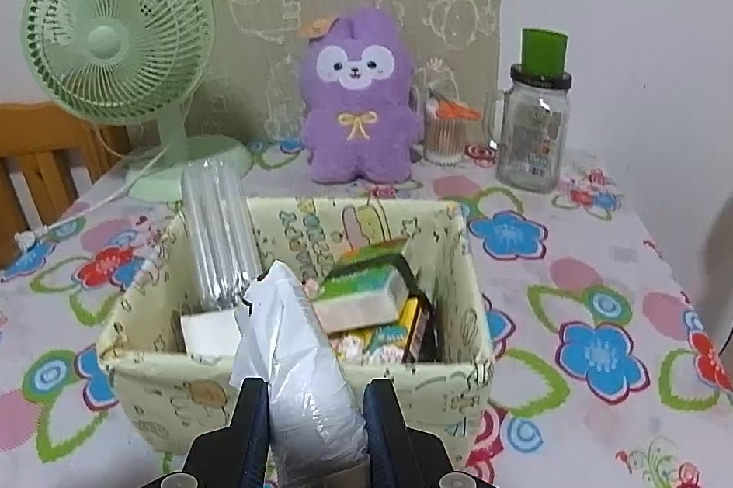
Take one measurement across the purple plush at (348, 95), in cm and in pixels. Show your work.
Physical span ≈ 12.6 cm
Edges: (302, 97), (409, 94)
Span in pixels = √((409 - 302)² + (97 - 94)²) = 107 px
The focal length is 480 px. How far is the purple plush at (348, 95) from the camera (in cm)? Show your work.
Distance = focal length × physical span / span in pixels = 480 × 12.6 / 107 = 56.5 cm
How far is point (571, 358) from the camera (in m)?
0.318
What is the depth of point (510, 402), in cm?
29.3
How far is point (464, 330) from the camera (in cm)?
23.4
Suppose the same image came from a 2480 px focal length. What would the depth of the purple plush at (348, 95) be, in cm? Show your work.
Distance = focal length × physical span / span in pixels = 2480 × 12.6 / 107 = 292.0 cm
